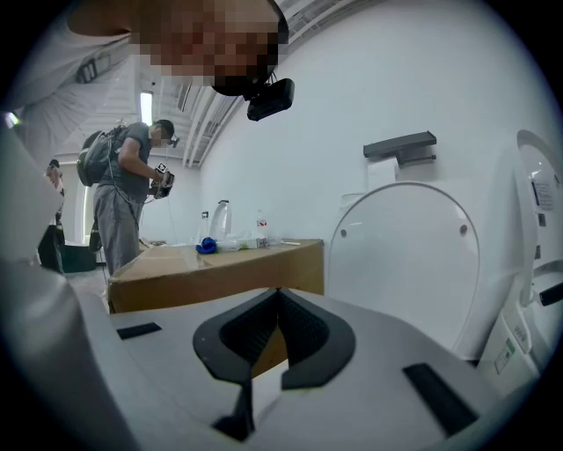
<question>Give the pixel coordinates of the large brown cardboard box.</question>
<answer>211,269</answer>
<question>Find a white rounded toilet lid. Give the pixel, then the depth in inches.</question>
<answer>404,255, 9.0in</answer>
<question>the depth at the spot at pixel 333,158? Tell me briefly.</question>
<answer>The depth is 24.2in.</answer>
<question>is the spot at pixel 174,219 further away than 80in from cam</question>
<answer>Yes</answer>
